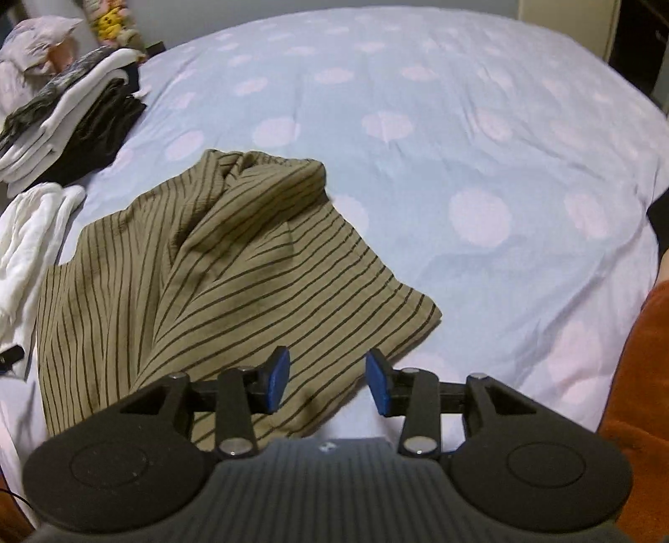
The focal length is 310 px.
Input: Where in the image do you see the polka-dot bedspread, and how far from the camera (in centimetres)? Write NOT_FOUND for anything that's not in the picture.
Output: column 460, row 166, 31.8 centimetres
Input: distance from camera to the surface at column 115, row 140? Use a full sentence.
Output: Seen from the camera, the surface at column 115, row 140 lies at a depth of 43.9 centimetres.
